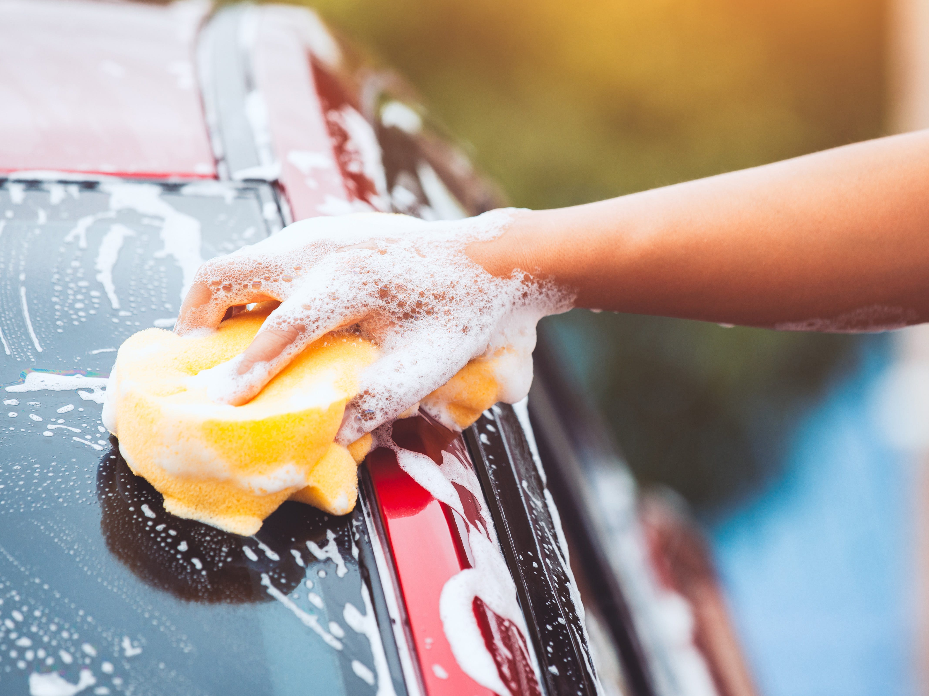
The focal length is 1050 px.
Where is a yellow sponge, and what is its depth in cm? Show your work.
Position in the image: (254, 431)
Edge pixels: (113, 428), (495, 399)
Size in the image = √((495 − 113)² + (428 − 399)²) = 383 px
True size ≈ 17.0 cm
Distance from the camera = focal length × true size / size in the image = 1050 × 17.0 / 383 = 46.6 cm
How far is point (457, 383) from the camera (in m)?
0.53
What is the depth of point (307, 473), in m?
0.47
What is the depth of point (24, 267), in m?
0.54
